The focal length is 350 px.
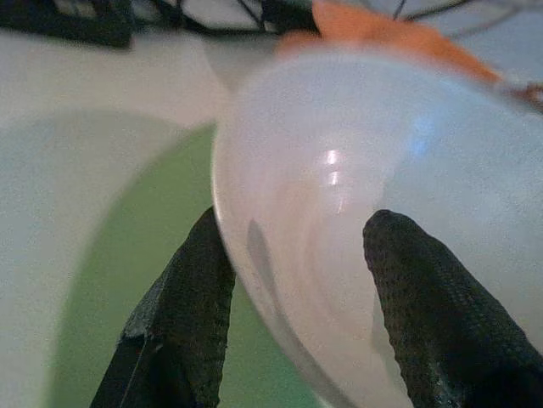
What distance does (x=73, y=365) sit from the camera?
10.5 centimetres

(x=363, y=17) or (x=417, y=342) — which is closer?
(x=417, y=342)

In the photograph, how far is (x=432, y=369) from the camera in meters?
0.063

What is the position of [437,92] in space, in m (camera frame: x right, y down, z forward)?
(0.073, -0.052, 0.151)

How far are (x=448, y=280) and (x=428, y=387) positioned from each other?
20mm

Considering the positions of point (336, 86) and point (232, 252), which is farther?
point (336, 86)

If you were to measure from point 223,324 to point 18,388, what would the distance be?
70 mm

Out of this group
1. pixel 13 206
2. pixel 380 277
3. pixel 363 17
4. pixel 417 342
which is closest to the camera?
pixel 417 342

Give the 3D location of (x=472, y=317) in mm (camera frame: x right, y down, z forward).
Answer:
(35, 20, 61)

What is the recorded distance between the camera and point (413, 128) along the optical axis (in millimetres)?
159

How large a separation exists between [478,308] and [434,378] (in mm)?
15

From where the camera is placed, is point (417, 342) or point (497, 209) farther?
point (497, 209)

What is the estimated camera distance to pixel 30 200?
142 millimetres

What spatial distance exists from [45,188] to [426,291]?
0.156 meters

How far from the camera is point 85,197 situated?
0.492ft

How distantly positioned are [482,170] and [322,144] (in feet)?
0.245

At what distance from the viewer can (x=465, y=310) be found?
0.062 metres

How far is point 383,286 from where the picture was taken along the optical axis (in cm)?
9.0

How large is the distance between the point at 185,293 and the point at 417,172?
13.3 centimetres

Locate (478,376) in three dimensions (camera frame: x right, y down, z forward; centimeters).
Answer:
(3.3, 2.7, 5.5)

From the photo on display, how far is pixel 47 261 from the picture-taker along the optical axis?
0.411 feet

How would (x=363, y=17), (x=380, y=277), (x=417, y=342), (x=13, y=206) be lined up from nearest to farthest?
(x=417, y=342)
(x=380, y=277)
(x=13, y=206)
(x=363, y=17)

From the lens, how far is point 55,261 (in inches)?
4.96
